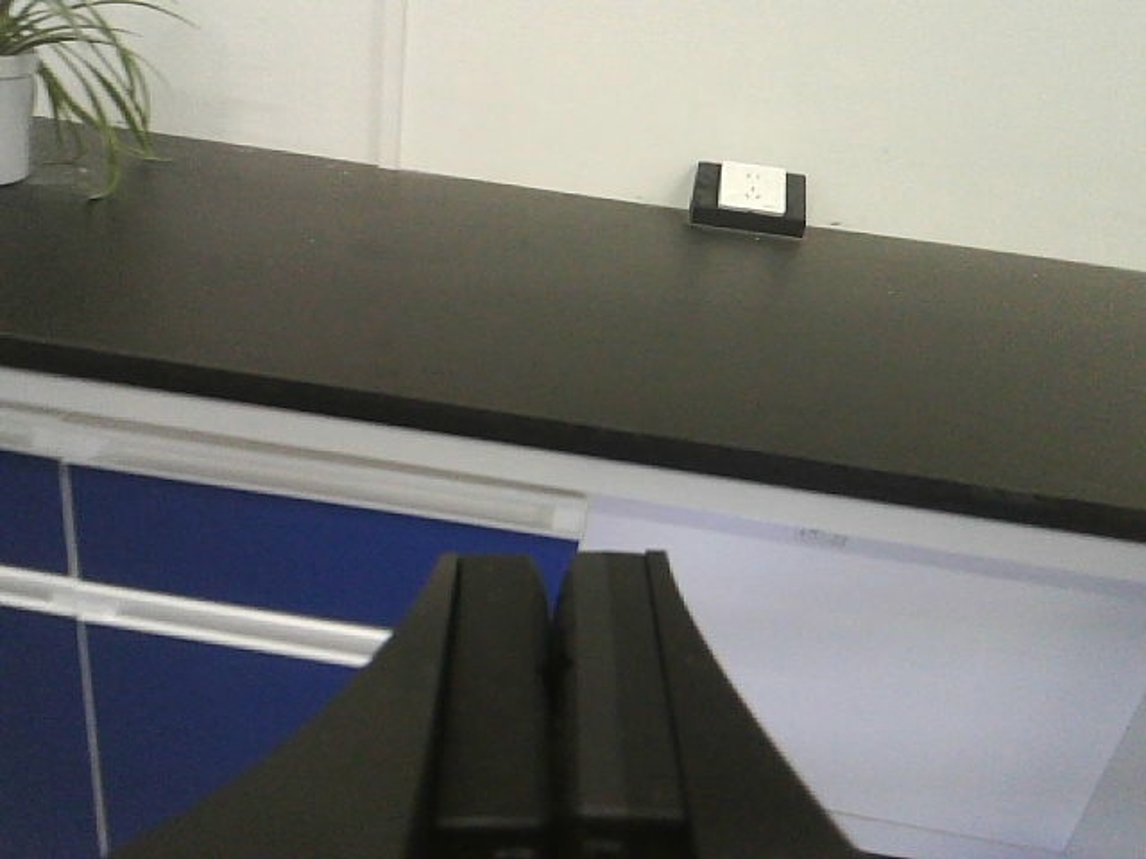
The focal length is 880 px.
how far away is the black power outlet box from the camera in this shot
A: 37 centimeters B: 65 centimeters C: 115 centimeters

C: 115 centimeters

